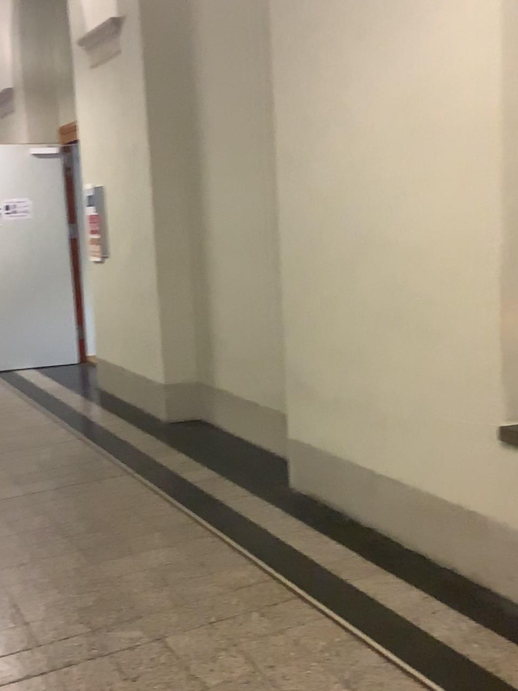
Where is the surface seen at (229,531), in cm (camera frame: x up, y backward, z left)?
(-91, -422, 14)

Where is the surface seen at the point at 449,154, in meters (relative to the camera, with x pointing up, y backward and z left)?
(0.77, -3.42, -0.76)

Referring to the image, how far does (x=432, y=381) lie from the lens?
146 inches

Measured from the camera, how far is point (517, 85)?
3164mm

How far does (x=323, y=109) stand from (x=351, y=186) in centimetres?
44

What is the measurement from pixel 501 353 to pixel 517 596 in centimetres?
94

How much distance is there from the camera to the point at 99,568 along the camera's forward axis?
3842 millimetres

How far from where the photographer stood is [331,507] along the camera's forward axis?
448cm

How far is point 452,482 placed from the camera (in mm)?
3643

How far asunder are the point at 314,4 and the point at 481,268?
5.46 feet

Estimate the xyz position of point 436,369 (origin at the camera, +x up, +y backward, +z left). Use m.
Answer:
(-0.10, -3.66, -0.75)

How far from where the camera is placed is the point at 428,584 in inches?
139

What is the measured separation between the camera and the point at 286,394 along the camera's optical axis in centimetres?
483

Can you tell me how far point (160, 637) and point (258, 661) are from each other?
41cm

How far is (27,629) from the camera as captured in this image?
3.31 m

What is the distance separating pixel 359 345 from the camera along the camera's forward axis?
13.6 feet
